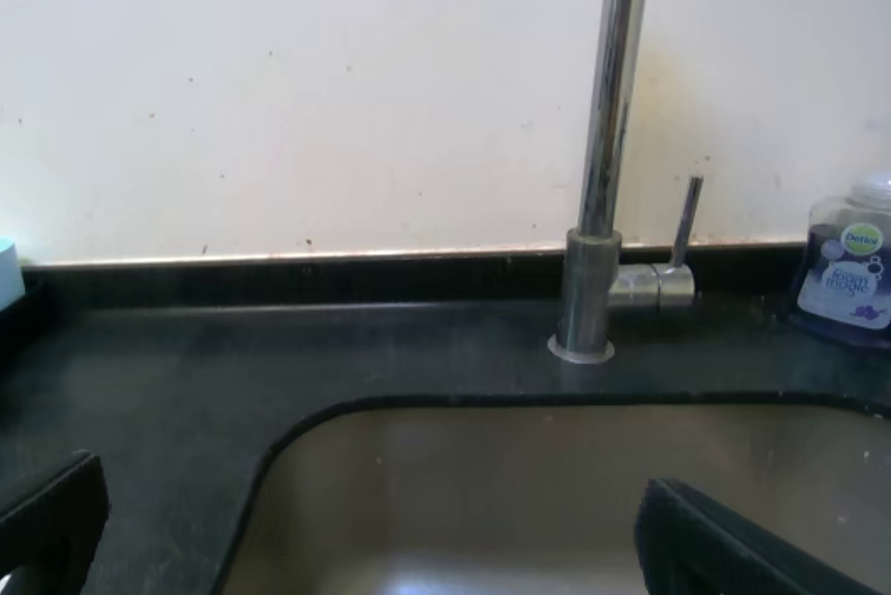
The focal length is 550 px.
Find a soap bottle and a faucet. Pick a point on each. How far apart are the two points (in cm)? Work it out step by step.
Soap bottle: at (851, 282), depth ≈ 39.3 cm
Faucet: at (605, 285), depth ≈ 38.3 cm
Offset in the image plane ≈ 18.4 cm
Depth offset = 39.3 − 38.3 = 1.0 cm
Straight-line distance = √(offset in the image plane² + depth offset²) = √(18.4² + 1.0²) = 18.4 cm
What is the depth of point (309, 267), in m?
0.50
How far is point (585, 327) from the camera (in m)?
0.40
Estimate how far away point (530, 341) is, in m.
0.43
